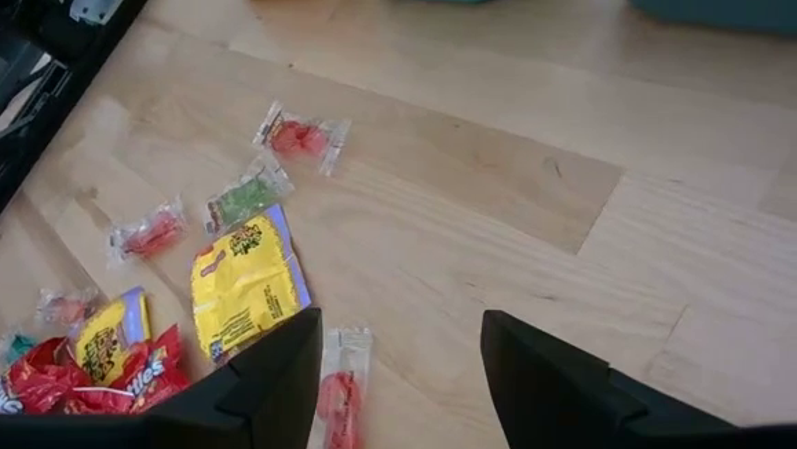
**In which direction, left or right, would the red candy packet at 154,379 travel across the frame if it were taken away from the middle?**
left

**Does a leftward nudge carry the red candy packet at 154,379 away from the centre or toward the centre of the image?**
away from the centre

